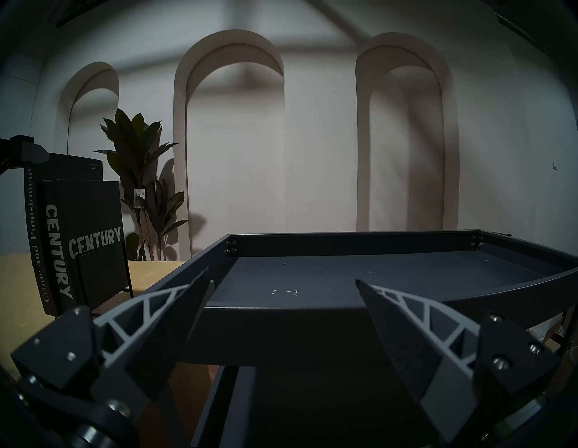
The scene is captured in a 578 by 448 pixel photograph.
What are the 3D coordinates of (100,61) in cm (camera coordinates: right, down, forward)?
(-156.7, -137.2, 141.2)

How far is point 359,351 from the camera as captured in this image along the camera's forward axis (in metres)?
0.182

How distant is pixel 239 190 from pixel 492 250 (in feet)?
5.127

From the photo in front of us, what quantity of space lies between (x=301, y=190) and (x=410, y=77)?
1.313 metres

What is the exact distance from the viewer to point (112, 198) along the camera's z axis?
0.389m

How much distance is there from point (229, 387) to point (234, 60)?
202.7 cm

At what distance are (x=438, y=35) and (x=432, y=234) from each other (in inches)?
75.88

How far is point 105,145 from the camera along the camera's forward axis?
1681 millimetres

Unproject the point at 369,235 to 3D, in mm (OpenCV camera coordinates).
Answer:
(199, 28, 515)

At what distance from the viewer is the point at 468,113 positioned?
1.405m

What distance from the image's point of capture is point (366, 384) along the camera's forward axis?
0.405 meters

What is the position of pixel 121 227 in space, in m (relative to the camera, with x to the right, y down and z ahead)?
(-0.338, 0.007, 0.417)

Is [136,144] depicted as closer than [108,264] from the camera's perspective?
No

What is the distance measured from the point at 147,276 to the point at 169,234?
1104mm

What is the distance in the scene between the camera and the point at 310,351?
18.3 cm

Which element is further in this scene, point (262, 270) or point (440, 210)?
point (440, 210)

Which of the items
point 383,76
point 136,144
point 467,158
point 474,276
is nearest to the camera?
point 474,276

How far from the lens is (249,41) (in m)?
1.515

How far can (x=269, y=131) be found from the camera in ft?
5.416

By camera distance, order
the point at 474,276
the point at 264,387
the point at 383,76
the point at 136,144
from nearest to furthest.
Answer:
the point at 474,276 → the point at 264,387 → the point at 136,144 → the point at 383,76

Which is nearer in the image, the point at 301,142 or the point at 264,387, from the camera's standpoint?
the point at 264,387

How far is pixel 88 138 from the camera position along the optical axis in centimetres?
167.8

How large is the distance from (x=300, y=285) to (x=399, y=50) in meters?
2.136
